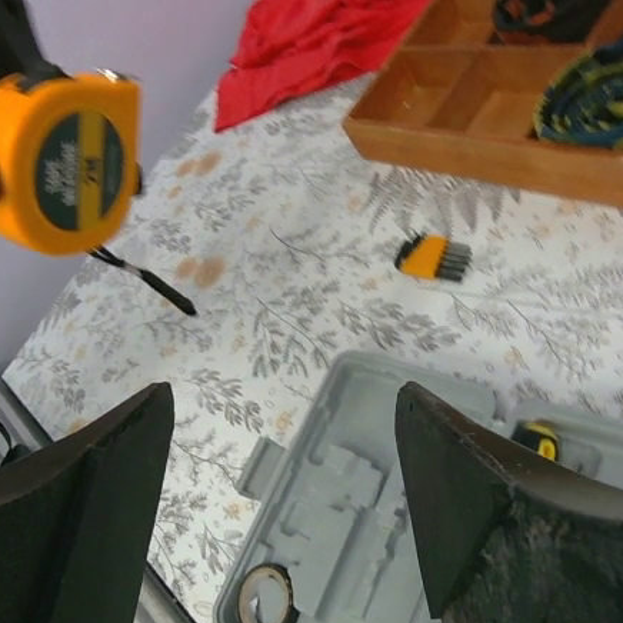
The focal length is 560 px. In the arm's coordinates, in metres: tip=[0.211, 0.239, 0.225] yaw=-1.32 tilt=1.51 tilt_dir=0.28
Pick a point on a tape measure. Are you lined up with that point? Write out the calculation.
Tape measure: at (59, 137)
Spot straight below the gripper: (504, 564)
Gap right in the image ≈ -0.043 m
Gap up in the image ≈ 0.074 m
Image right, in the arm's axes = (cos(yaw), sin(yaw)) = (cos(-1.32), sin(-1.32)) = (0.248, -0.969)
Image up, in the arm's axes = (-sin(yaw), cos(yaw)) = (0.969, 0.248)
Move = gap right * image right + gap up * image up = -0.043 * (0.248, -0.969) + 0.074 * (0.969, 0.248) = (0.061, 0.060) m
New position = tip + move = (0.211, 0.239) + (0.061, 0.060) = (0.272, 0.299) m
Distance to move = sqrt(0.061^2 + 0.060^2) = 0.086 m
Lined up (within 0.02 m)? 0.086 >= 0.02, so no
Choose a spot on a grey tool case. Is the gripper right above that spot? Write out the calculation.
Grey tool case: at (332, 523)
Spot straight below the gripper: (504, 564)
Gap right in the image ≈ -0.093 m
Gap up in the image ≈ 0.032 m
Image right, in the arm's axes = (cos(yaw), sin(yaw)) = (cos(-1.32), sin(-1.32)) = (0.248, -0.969)
Image up, in the arm's axes = (-sin(yaw), cos(yaw)) = (0.969, 0.248)
Move = gap right * image right + gap up * image up = -0.093 * (0.248, -0.969) + 0.032 * (0.969, 0.248) = (0.008, 0.098) m
New position = tip + move = (0.211, 0.239) + (0.008, 0.098) = (0.219, 0.337) m
Distance to move = sqrt(0.008^2 + 0.098^2) = 0.098 m
Lined up (within 0.02 m)? 0.098 >= 0.02, so no
